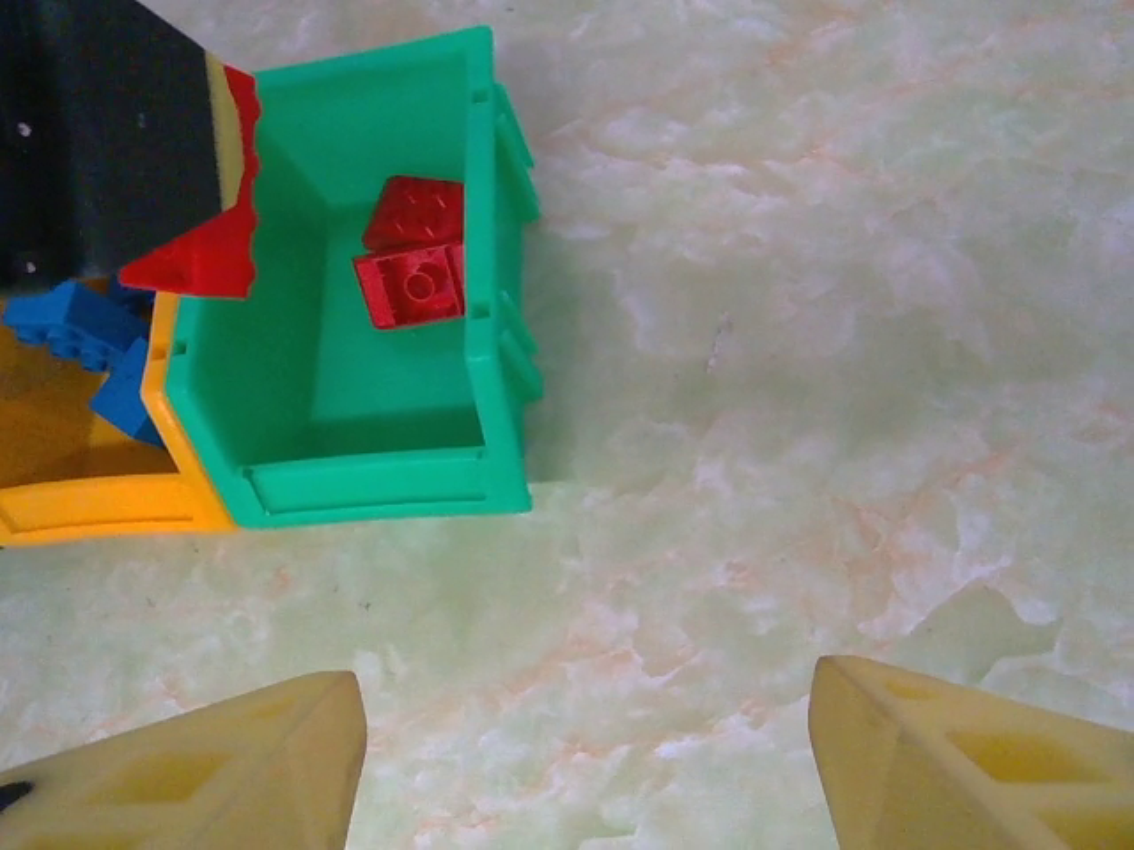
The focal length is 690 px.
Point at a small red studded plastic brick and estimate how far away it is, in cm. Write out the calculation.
Location: (411, 287)
Edge pixels: (407, 251), (418, 325)
Size in the image = sqrt((418 - 407)^2 + (325 - 251)^2) = 75 px
Physical size: about 3.1 cm
Distance from the camera = focal length * physical size / size in the image = 690 * 3.1 / 75 = 28.5 cm
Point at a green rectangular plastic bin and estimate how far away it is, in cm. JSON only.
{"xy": [325, 417], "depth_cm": 31.2}
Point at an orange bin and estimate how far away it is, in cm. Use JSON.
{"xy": [135, 479], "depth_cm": 27.4}
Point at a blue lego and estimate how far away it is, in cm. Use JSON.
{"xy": [84, 328], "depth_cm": 28.8}
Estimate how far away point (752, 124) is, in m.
0.317
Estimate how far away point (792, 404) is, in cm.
27.4
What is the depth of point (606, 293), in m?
0.306
